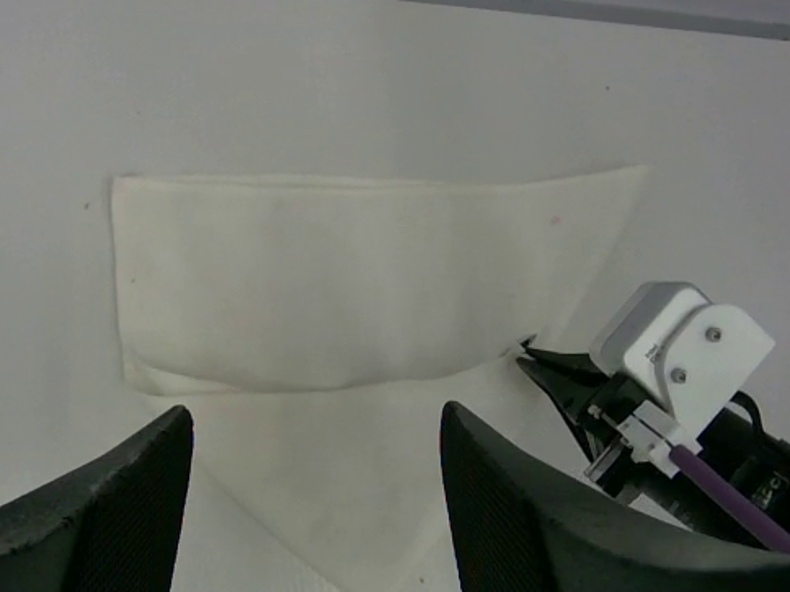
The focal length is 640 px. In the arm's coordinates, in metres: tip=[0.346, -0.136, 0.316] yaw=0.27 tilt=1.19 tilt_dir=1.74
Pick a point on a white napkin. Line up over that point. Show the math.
White napkin: at (332, 307)
Going straight down, the gripper lands at: (201, 485)
Error right in the image ≈ 0.092 m
Error up in the image ≈ 0.133 m
Image right, in the arm's axes = (cos(yaw), sin(yaw)) = (cos(0.27), sin(0.27)) = (0.964, 0.267)
Image up, in the arm's axes = (-sin(yaw), cos(yaw)) = (-0.267, 0.964)
Move = error right × image right + error up × image up = 0.092 × (0.964, 0.267) + 0.133 × (-0.267, 0.964) = (0.053, 0.153) m
Goal = tip + move = (0.346, -0.136) + (0.053, 0.153) = (0.399, 0.017) m
Distance to move = √(0.053² + 0.153²) = 0.162 m
Lined up to begin with (within 0.02 m)? 0.162 ≥ 0.02, so no
